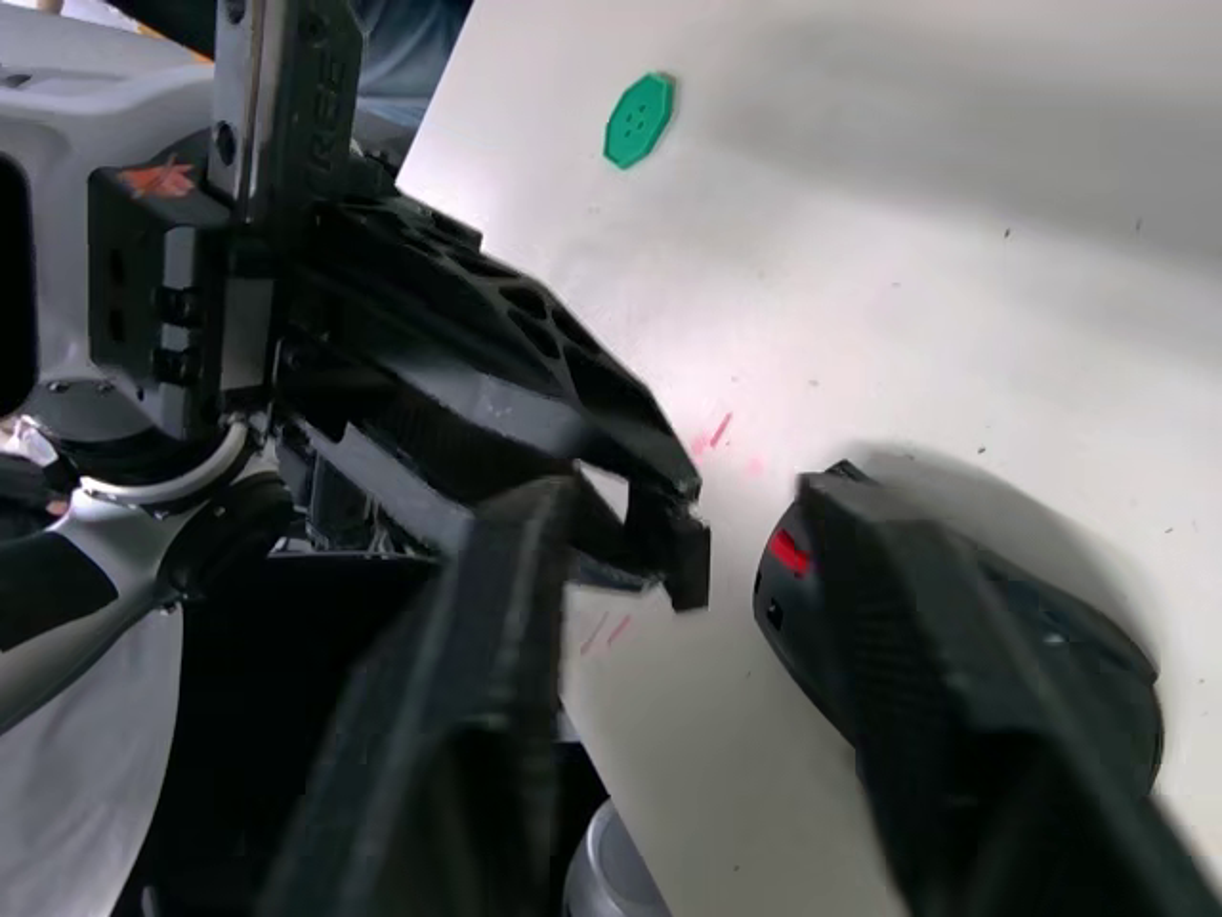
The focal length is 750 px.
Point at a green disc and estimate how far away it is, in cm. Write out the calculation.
Pixel: (634, 119)
Edges: (613, 165), (665, 73)
Size in the image = sqrt((665 - 613)^2 + (165 - 73)^2) = 106 px
True size: about 4.7 cm
Distance from the camera = focal length * true size / size in the image = 750 * 4.7 / 106 = 33.3 cm
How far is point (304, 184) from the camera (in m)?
0.12
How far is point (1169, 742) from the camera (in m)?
0.15
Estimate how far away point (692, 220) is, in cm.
31.3
